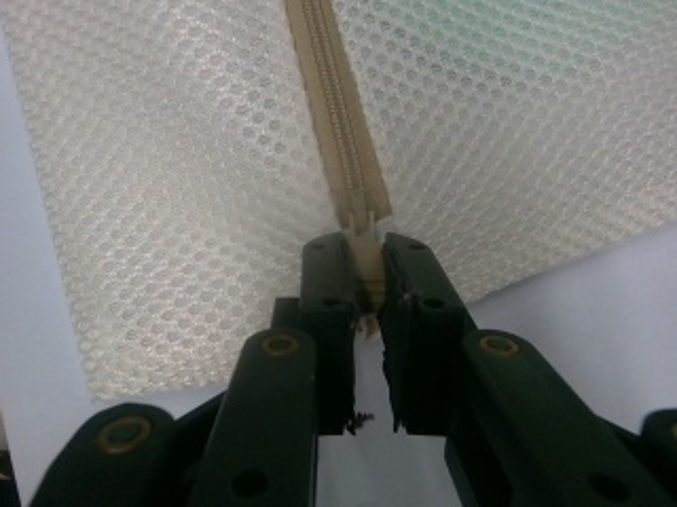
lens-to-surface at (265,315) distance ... 5 inches
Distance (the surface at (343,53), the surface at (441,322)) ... 4 inches
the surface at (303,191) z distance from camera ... 5 inches
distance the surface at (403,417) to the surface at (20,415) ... 4 inches
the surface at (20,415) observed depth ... 5 inches
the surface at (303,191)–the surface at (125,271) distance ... 2 inches
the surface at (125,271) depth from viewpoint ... 5 inches
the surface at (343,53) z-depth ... 5 inches
